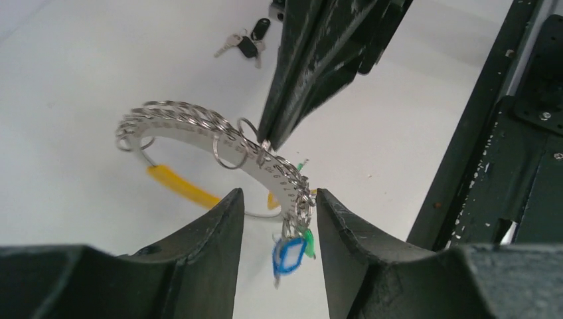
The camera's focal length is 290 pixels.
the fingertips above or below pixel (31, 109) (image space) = Below
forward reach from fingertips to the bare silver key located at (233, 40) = 34.8 cm
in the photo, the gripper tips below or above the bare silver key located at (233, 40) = Below
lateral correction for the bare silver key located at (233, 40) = Left
